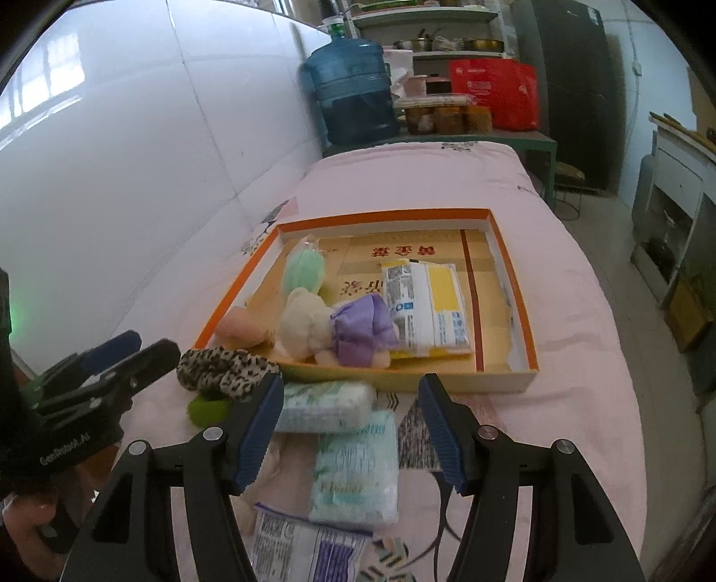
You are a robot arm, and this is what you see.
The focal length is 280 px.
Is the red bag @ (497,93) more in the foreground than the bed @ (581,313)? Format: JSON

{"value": false}

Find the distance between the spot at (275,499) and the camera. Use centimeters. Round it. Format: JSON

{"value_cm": 16}

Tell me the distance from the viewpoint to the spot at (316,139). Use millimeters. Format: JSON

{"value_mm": 789}

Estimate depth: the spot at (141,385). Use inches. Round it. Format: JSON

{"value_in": 4}

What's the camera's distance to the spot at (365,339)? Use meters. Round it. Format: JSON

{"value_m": 0.20}

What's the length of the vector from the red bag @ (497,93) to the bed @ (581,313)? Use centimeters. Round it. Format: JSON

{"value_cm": 91}

